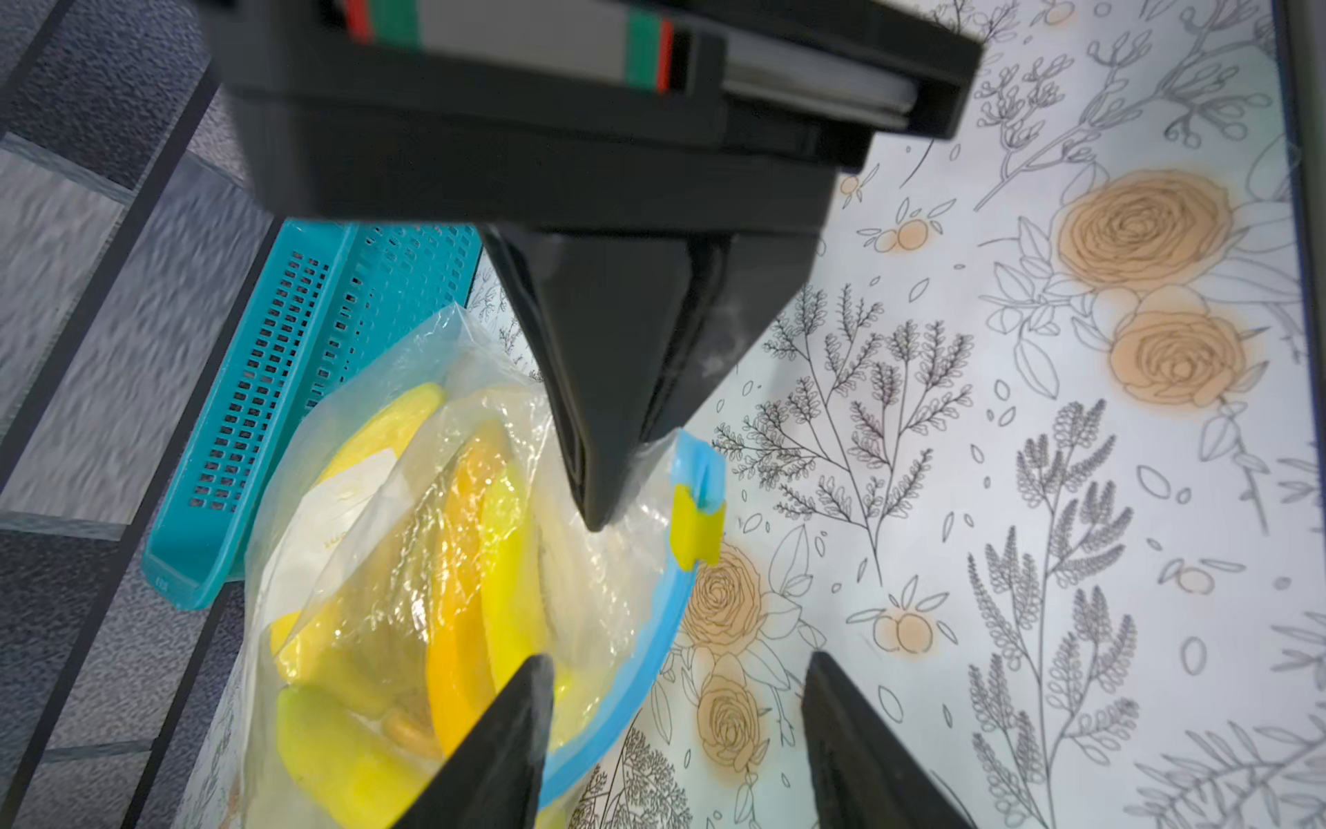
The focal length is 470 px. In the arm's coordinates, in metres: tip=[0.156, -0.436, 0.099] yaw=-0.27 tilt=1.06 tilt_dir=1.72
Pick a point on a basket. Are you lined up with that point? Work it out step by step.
Basket: at (352, 283)
Spot straight below the gripper: (821, 665)
Offset right in the image ≈ -0.258 m
Offset up in the image ≈ 0.216 m
Image right, in the arm's axes = (cos(yaw), sin(yaw)) = (cos(-0.27), sin(-0.27)) = (0.964, -0.267)
Image up, in the arm's axes = (-sin(yaw), cos(yaw)) = (0.267, 0.964)
Move = offset right · image right + offset up · image up = -0.258 · (0.964, -0.267) + 0.216 · (0.267, 0.964) = (-0.191, 0.277) m
Target = tip + move = (0.156, -0.436) + (-0.191, 0.277) = (-0.035, -0.159) m
Length of the move = √((-0.191)² + 0.277²) = 0.336 m
Lined up (within 0.02 m)? 0.336 ≥ 0.02, so no
